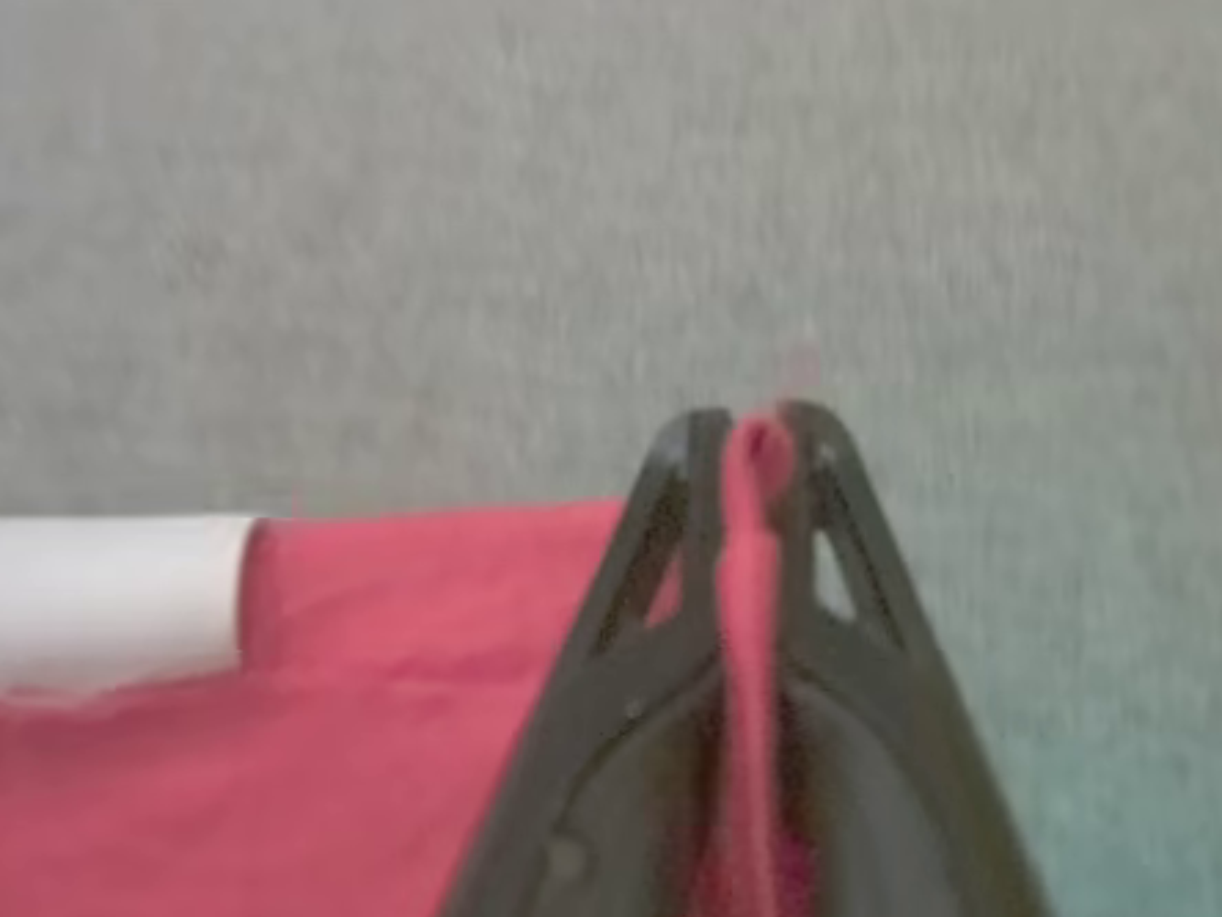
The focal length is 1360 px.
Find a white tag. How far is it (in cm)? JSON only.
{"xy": [114, 607], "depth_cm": 12.9}
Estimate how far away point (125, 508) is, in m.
0.151
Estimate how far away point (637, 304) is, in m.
0.173
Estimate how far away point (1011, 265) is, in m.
0.182
